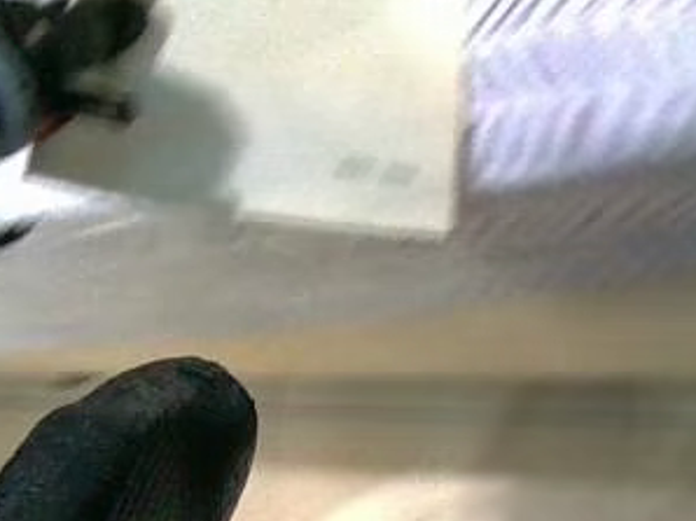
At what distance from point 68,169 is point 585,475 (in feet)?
1.78

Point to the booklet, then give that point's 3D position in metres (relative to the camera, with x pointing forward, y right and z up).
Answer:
(323, 52), at (0.495, -0.011, 0.105)

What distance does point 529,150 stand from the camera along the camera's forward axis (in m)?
0.43

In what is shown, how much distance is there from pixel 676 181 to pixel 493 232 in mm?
105

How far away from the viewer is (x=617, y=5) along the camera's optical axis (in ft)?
1.37

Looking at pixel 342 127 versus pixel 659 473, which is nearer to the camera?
pixel 342 127

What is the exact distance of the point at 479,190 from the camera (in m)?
0.45

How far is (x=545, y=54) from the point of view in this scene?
1.415 feet

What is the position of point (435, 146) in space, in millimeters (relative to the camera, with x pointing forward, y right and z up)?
(455, 43, 54)

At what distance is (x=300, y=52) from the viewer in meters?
0.50

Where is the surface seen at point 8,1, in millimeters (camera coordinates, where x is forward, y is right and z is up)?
(370, -123, 95)

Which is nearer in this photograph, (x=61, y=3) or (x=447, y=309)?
(x=61, y=3)

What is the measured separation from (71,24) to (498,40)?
0.19m

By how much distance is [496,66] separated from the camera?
44.5 centimetres

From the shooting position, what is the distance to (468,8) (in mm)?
462

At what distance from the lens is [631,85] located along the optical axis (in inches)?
15.95

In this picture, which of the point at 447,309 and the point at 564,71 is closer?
the point at 564,71
